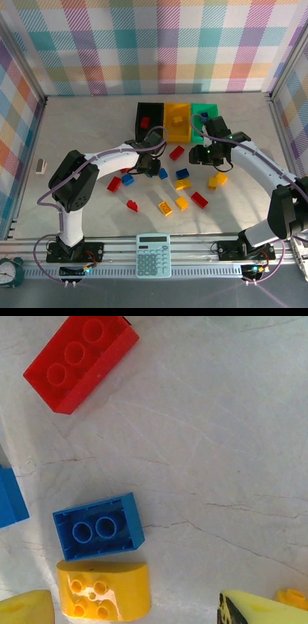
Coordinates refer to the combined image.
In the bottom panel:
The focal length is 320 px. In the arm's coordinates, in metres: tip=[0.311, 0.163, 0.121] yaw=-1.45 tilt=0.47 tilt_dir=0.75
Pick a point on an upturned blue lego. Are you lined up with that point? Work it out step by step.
Upturned blue lego: at (98, 525)
Where the gripper would land: (185, 528)
Error right in the image ≈ -0.048 m
Error up in the image ≈ 0.004 m
Image right, in the arm's axes = (cos(yaw), sin(yaw)) = (cos(-1.45), sin(-1.45)) = (0.121, -0.993)
Image up, in the arm's axes = (-sin(yaw), cos(yaw)) = (0.993, 0.121)
Move = error right × image right + error up × image up = -0.048 × (0.121, -0.993) + 0.004 × (0.993, 0.121) = (-0.002, 0.048) m
Target = tip + move = (0.311, 0.163) + (-0.002, 0.048) = (0.309, 0.211) m
Length of the move = √((-0.002)² + 0.048²) = 0.048 m
Lined up (within 0.02 m)? 0.048 ≥ 0.02, so no
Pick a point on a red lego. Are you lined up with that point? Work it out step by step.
Red lego: at (82, 350)
Where the gripper would land: (185, 528)
Error right in the image ≈ -0.055 m
Error up in the image ≈ 0.104 m
Image right, in the arm's axes = (cos(yaw), sin(yaw)) = (cos(-1.45), sin(-1.45)) = (0.121, -0.993)
Image up, in the arm's axes = (-sin(yaw), cos(yaw)) = (0.993, 0.121)
Move = error right × image right + error up × image up = -0.055 × (0.121, -0.993) + 0.104 × (0.993, 0.121) = (0.097, 0.067) m
Target = tip + move = (0.311, 0.163) + (0.097, 0.067) = (0.408, 0.230) m
Length of the move = √(0.097² + 0.067²) = 0.118 m
Lined up (within 0.02 m)? 0.118 ≥ 0.02, so no
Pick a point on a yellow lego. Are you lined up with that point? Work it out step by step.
Yellow lego: at (103, 589)
Where the gripper would land: (185, 528)
Error right in the image ≈ -0.047 m
Error up in the image ≈ -0.037 m
Image right, in the arm's axes = (cos(yaw), sin(yaw)) = (cos(-1.45), sin(-1.45)) = (0.121, -0.993)
Image up, in the arm's axes = (-sin(yaw), cos(yaw)) = (0.993, 0.121)
Move = error right × image right + error up × image up = -0.047 × (0.121, -0.993) + (-0.037) × (0.993, 0.121) = (-0.042, 0.042) m
Target = tip + move = (0.311, 0.163) + (-0.042, 0.042) = (0.269, 0.205) m
Length of the move = √((-0.042)² + 0.042²) = 0.059 m
Lined up (within 0.02 m)? 0.059 ≥ 0.02, so no
